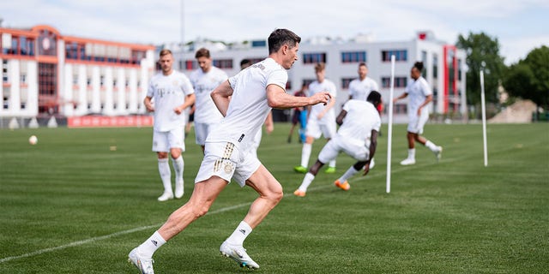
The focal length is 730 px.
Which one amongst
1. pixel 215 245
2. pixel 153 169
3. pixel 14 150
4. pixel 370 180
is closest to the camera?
pixel 215 245

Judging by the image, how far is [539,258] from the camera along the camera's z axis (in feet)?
21.7

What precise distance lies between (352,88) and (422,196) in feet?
19.1

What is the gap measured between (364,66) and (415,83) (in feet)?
6.89

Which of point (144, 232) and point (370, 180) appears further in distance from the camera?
point (370, 180)

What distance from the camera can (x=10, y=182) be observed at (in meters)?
14.0

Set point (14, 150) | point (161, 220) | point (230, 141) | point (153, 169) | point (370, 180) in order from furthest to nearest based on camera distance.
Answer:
point (14, 150)
point (153, 169)
point (370, 180)
point (161, 220)
point (230, 141)

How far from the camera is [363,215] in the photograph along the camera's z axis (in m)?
9.44

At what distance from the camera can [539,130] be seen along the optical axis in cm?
4631

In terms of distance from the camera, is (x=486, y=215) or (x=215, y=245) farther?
(x=486, y=215)

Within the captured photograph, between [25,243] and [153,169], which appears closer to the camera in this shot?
[25,243]

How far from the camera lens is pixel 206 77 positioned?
40.7 ft

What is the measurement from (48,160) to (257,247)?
14287mm

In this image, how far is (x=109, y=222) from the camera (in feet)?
29.5

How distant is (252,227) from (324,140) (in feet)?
83.6

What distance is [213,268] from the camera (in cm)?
639

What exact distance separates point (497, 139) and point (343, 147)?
22.2 m

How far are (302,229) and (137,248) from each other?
283cm

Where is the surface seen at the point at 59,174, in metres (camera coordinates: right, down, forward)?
(-4.64, 0.81, 15.80)

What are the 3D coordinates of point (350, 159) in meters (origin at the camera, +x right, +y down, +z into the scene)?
(2.02, 0.61, 19.52)

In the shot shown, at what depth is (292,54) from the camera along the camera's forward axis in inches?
241

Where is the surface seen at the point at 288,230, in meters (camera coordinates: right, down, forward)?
(0.16, 1.06, 8.24)

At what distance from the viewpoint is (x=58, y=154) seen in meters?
22.9
